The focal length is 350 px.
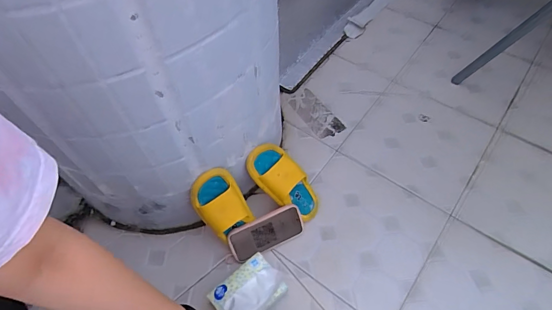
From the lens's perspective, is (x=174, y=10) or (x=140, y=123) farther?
(x=140, y=123)

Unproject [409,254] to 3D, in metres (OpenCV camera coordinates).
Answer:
(0.290, 0.215, 0.765)

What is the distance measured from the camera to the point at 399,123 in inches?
38.08

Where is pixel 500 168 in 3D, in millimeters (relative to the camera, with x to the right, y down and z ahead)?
(566, 33, 890)

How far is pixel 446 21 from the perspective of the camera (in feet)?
4.101

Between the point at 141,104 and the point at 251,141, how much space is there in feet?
0.912

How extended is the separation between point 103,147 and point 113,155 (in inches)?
1.06

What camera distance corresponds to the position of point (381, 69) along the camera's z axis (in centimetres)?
108.2

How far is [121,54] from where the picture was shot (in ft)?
1.335

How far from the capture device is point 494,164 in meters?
0.891

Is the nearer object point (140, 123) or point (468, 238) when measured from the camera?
point (140, 123)

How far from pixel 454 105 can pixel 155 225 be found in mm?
860

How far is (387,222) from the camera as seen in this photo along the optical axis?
2.651ft

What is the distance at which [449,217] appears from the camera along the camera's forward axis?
2.671 ft

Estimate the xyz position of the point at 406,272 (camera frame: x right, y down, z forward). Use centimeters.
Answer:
(27.5, 24.7, 74.2)

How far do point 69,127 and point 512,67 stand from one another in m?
1.222

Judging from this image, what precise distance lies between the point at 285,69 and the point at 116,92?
2.279 ft

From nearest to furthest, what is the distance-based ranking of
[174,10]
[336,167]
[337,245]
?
1. [174,10]
2. [337,245]
3. [336,167]

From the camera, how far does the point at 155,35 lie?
410 mm

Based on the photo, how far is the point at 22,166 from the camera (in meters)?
0.262

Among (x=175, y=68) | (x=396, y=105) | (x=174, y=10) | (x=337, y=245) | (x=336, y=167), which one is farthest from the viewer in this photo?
(x=396, y=105)

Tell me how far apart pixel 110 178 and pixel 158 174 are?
80 millimetres

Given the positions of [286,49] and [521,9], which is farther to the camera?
[521,9]
